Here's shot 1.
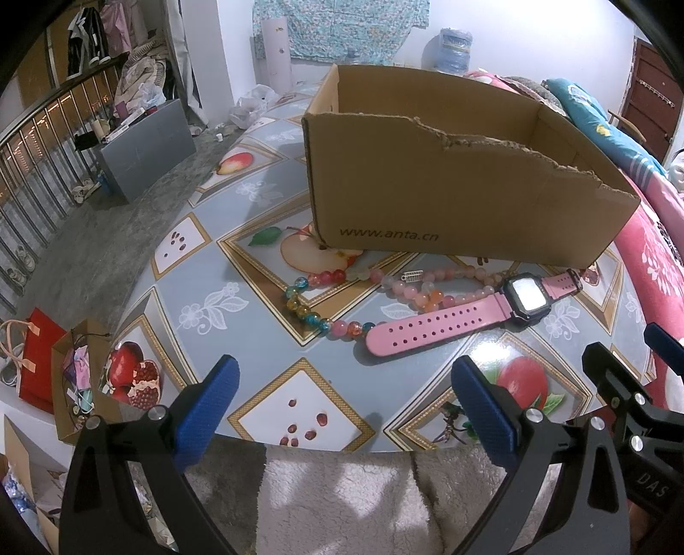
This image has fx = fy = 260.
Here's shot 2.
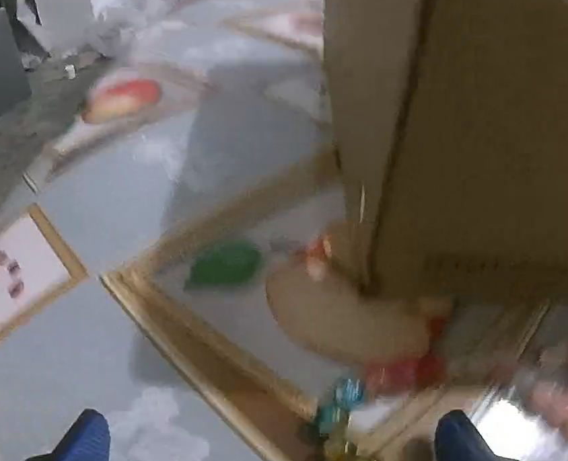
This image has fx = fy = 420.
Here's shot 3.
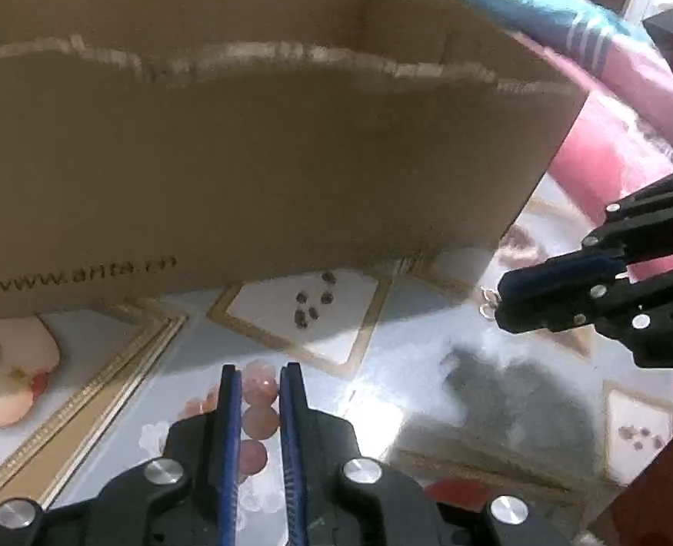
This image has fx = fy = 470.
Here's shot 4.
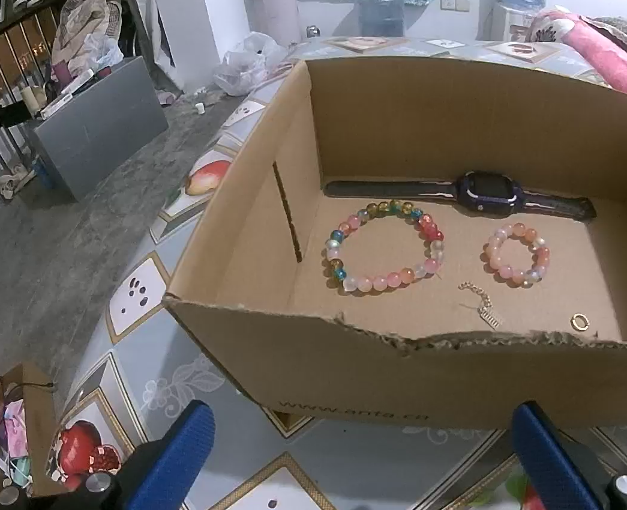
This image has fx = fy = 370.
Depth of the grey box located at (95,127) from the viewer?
1.268 m

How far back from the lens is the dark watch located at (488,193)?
0.274 m

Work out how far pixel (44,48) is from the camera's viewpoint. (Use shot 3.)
0.092 m

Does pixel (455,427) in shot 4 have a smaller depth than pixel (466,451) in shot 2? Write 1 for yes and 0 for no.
0

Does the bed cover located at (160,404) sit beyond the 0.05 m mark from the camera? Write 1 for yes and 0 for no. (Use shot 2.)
1

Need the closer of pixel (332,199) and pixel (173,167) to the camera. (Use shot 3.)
pixel (173,167)

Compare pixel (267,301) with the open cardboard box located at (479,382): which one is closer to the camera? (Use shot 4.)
the open cardboard box located at (479,382)

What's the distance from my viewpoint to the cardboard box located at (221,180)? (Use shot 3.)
0.156 m

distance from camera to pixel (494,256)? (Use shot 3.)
0.278 m

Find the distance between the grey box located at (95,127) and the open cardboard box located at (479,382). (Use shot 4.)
1.616 m

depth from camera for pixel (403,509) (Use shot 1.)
0.114 m

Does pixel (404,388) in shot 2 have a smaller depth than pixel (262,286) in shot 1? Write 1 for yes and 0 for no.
1

